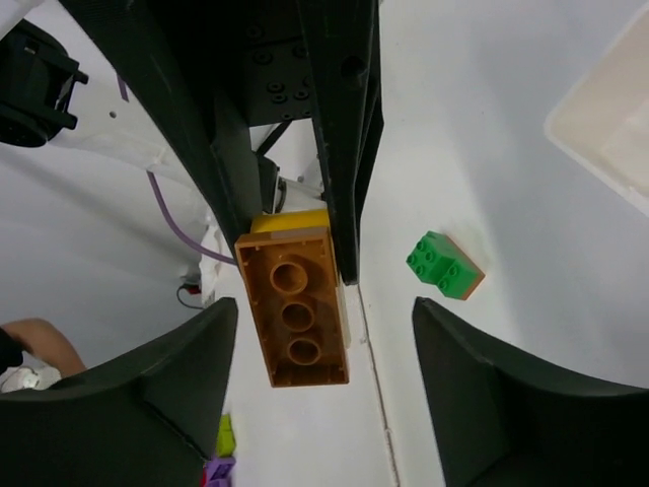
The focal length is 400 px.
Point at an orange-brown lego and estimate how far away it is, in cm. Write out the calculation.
Pixel: (287, 266)
Edge pixels: (253, 313), (336, 304)
Span in pixels = sqrt((336 - 253)^2 + (313 - 304)^2) = 83 px
Physical span ≈ 3.0 cm
Distance from the camera = focal length * physical span / span in pixels = 400 * 3.0 / 83 = 14.5 cm
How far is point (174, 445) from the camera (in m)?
0.092
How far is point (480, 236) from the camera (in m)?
0.369
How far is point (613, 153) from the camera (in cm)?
28.6
